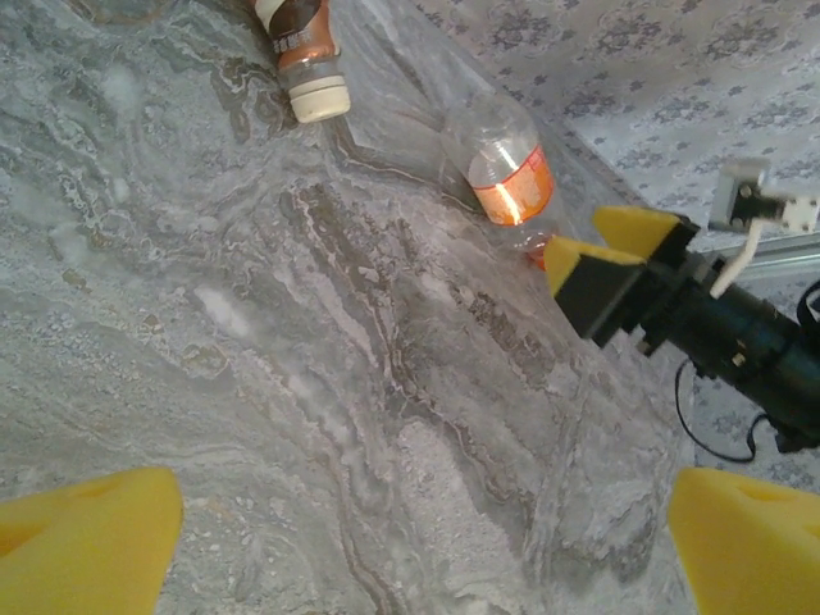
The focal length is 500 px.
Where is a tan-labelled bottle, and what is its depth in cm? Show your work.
Pixel: (297, 24)
Opposite edges: (276, 62), (339, 47)
Apparent span = √((339 - 276)² + (62 - 47)²) = 65 px
True span ≈ 3.4 cm
Distance = focal length × true span / apparent span = 500 × 3.4 / 65 = 26.2 cm
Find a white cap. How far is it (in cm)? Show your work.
Pixel: (320, 99)
Opposite edges: (292, 107), (347, 91)
Apparent span = √((347 - 292)² + (107 - 91)²) = 57 px
True span ≈ 3.2 cm
Distance = focal length × true span / apparent span = 500 × 3.2 / 57 = 28.1 cm
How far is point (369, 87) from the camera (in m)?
0.332
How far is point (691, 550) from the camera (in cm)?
8.6
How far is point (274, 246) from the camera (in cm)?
27.2
